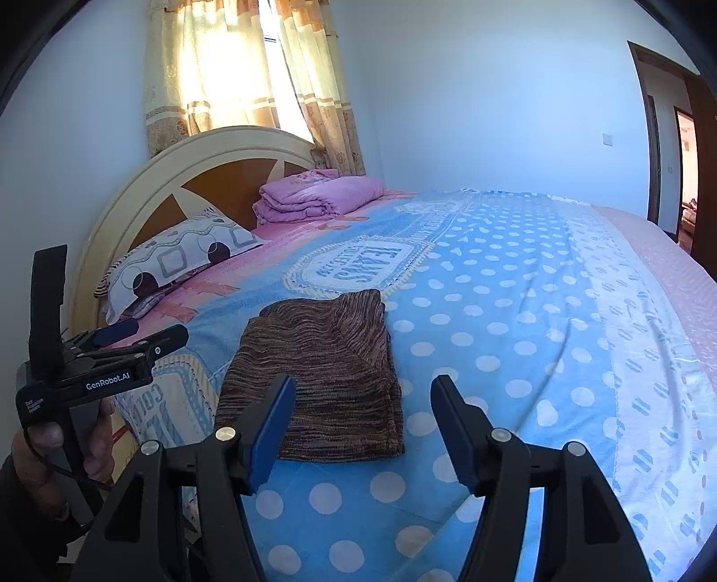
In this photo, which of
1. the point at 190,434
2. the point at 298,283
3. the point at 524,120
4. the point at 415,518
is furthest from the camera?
the point at 524,120

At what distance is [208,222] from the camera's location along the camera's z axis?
79.2cm

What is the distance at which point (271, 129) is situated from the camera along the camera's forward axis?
117.5 centimetres

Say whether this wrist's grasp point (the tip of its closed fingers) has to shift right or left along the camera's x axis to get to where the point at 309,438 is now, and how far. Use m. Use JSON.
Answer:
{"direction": "left", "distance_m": 0.050}

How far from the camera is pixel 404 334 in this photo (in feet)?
1.243

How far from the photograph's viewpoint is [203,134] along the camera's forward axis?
882 mm

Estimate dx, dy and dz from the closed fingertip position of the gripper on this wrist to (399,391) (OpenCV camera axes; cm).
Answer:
(3.6, 4.6, 13.3)

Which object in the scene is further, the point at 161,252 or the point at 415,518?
the point at 161,252

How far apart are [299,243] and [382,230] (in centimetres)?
26.1

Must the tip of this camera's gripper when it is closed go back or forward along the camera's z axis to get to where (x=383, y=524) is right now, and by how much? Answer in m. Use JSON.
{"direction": "forward", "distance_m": 0.042}

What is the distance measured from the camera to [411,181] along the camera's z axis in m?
2.251

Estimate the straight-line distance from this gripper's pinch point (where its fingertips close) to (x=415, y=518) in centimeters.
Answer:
14.5

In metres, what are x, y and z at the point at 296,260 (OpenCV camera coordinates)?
(-0.169, -0.124, 0.697)

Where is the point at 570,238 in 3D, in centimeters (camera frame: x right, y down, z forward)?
(57.1, -19.2, 57.5)

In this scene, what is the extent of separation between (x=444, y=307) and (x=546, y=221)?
625mm

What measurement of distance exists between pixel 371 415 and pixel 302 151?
5.165 feet

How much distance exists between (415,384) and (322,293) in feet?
0.940

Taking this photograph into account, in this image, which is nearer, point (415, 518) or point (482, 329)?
point (415, 518)

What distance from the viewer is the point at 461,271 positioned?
1.702ft

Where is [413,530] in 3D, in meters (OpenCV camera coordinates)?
(0.041, 0.175, 0.162)

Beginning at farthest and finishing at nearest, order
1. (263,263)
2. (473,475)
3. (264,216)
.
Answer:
(264,216)
(263,263)
(473,475)

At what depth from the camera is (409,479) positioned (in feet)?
0.659

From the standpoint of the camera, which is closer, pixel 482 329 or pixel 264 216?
pixel 482 329

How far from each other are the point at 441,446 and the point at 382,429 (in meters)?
0.057

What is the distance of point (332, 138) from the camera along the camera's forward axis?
4.920ft

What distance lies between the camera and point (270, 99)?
3.708 feet
